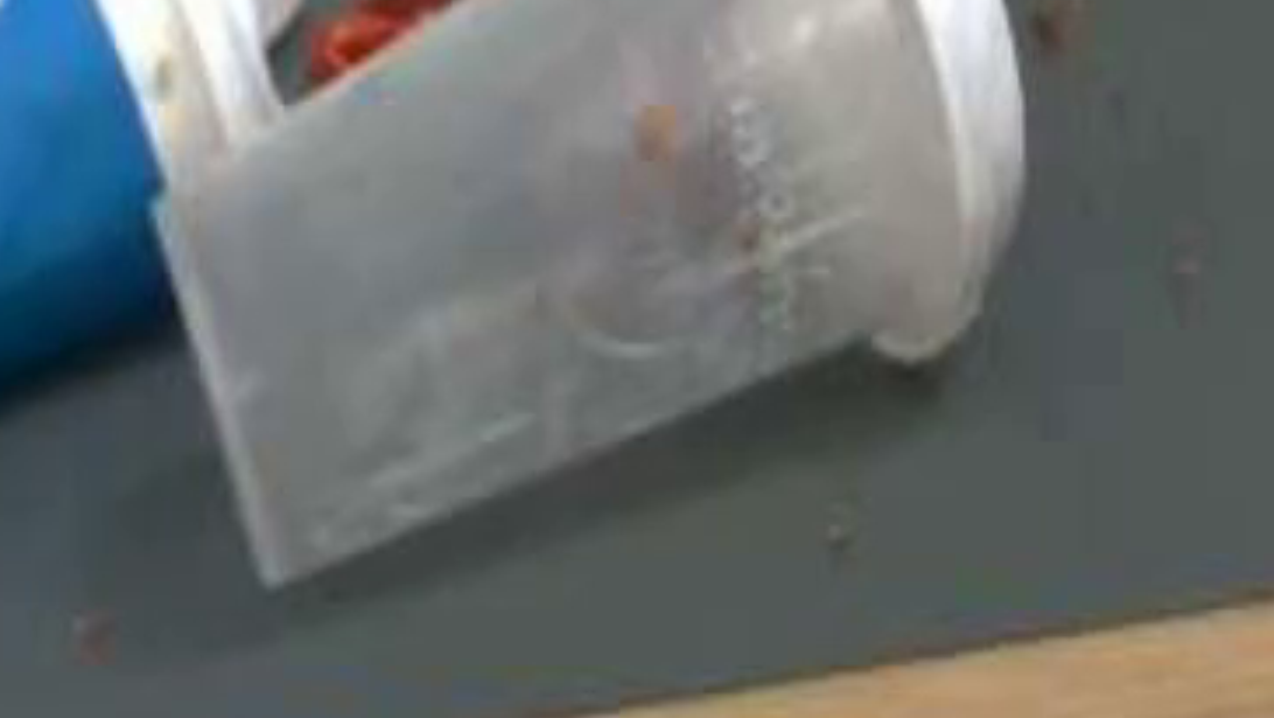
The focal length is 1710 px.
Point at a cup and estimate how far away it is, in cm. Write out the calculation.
Position in the image: (701, 152)
Opposite edges: (179, 295), (1005, 8)
Size in pixels = sqrt((1005 - 179)**2 + (295 - 8)**2) = 874 px
True size ~ 14.8 cm
Depth = focal length * true size / size in pixels = 1710 * 14.8 / 874 = 29.0 cm
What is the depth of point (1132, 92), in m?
0.41
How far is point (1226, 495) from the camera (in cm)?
28.6
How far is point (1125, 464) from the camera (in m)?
0.30
